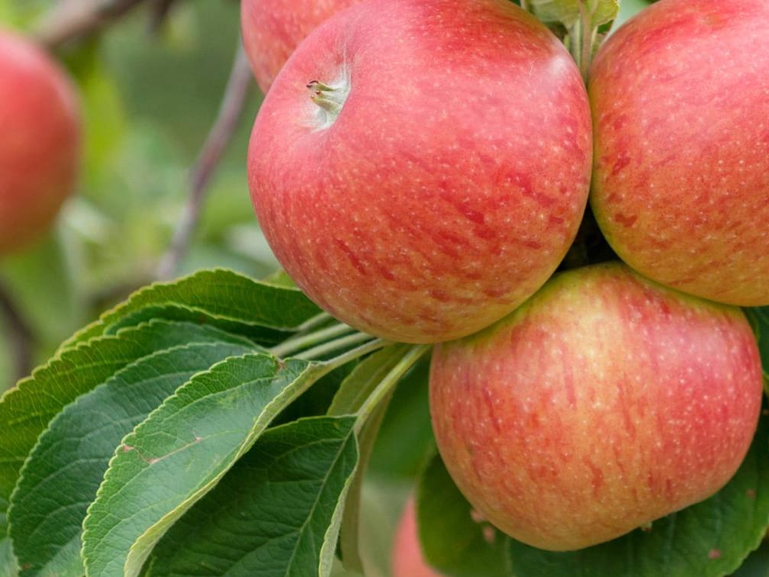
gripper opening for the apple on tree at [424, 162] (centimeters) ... 6.6
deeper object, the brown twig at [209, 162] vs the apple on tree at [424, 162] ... brown twig
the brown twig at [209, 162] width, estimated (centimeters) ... 0.6
